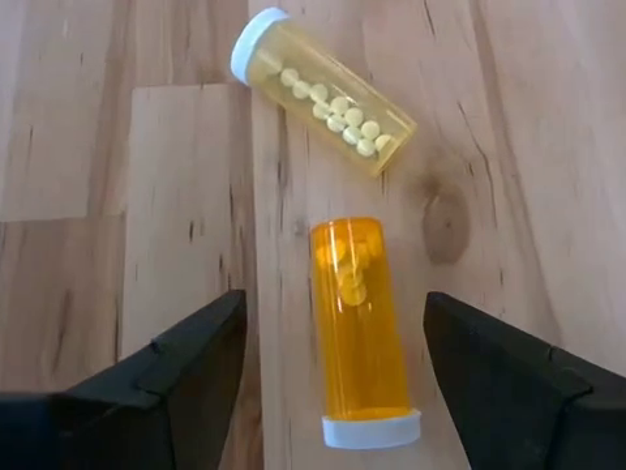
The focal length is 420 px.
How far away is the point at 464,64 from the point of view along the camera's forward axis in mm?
164

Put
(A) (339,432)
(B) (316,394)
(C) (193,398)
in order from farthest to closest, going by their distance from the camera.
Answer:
(B) (316,394)
(A) (339,432)
(C) (193,398)

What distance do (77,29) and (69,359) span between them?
0.12 metres

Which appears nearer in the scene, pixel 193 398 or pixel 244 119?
pixel 193 398

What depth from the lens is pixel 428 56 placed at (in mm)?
164

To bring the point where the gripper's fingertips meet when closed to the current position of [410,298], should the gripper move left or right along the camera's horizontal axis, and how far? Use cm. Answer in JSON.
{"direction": "right", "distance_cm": 2.4}

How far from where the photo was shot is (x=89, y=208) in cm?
14.6

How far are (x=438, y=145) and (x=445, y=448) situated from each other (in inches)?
4.03

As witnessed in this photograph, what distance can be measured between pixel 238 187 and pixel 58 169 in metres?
0.07

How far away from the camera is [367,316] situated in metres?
0.12

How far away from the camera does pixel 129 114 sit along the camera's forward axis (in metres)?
0.15

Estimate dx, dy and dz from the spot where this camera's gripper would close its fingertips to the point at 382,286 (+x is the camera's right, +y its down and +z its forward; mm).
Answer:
(13, -4, 19)

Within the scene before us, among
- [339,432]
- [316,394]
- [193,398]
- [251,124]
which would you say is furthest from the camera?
[251,124]

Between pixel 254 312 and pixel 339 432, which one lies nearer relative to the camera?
pixel 339 432

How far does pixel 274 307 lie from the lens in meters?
0.14

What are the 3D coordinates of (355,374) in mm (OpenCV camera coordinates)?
(12, 39, 118)

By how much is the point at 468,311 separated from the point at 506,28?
132mm

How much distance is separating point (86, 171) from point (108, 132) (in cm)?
1.7

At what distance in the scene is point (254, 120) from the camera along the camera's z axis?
15.6cm

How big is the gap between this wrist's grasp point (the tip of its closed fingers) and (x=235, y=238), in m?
0.05

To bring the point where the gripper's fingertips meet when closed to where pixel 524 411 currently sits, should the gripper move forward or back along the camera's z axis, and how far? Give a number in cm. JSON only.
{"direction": "back", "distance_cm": 4.3}

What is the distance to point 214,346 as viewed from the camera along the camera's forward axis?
0.08 meters

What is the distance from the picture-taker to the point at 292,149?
153 mm

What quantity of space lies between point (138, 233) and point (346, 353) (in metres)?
0.08

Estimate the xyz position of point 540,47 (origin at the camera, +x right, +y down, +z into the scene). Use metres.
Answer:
(0.089, -0.074, 0.167)

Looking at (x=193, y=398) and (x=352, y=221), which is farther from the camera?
(x=352, y=221)

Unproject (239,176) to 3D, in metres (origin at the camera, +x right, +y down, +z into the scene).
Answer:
(-0.026, -0.021, 0.150)
